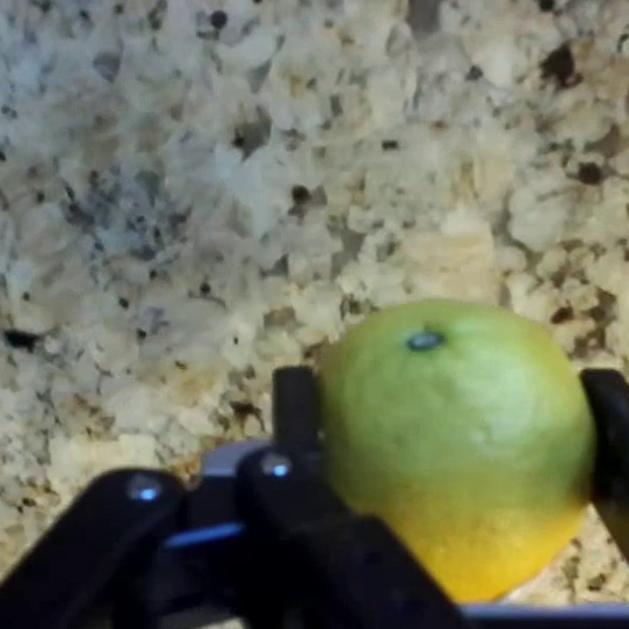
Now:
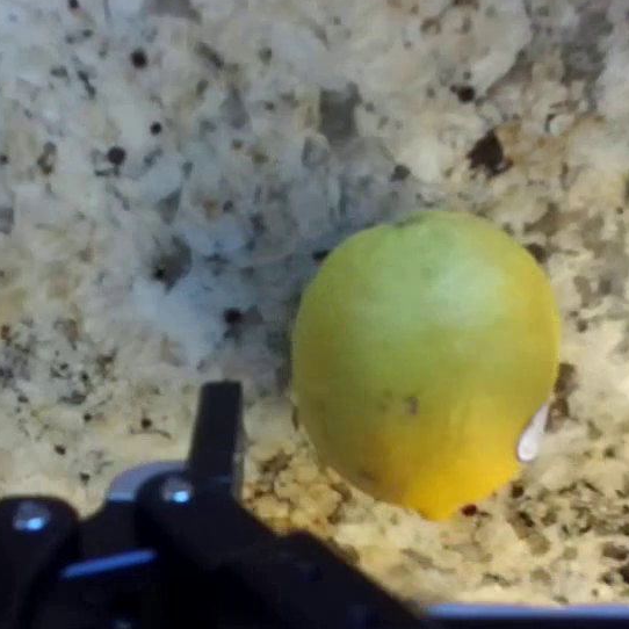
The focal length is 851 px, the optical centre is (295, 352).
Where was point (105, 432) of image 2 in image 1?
[166, 291]
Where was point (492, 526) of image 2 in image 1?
hidden
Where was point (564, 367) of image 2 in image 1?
[605, 295]
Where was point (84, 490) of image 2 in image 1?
[138, 347]
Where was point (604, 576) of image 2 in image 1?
hidden
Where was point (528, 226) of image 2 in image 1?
[589, 145]
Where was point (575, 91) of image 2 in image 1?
out of view
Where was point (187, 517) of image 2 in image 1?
on the gripper
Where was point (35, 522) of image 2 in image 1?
on the gripper
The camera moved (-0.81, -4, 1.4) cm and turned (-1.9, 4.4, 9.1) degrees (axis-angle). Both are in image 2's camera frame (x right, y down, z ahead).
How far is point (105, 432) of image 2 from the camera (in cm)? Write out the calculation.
Match in image 1: (166, 291)
Lens distortion: small
Corrected for the turn = (166, 291) rotated by (1.9, -4.4, -9.1) degrees = (88, 288)
Parallax in y = 288 - 432 = -144 px
Pixels from centre = 288 - 352 = -64 px
Depth = (focal length * move down - pixels from centre * move ahead) / parallax = (851 * (-4) - (-64) * 1.4) / (-144) = (-3404 - (-89.6)) / (-144) = -3314.4 / (-144) = 23.0 cm
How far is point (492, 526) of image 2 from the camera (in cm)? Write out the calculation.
Match in image 1: hidden, so can't triangulate
Depth by eye ~ 25.2 cm
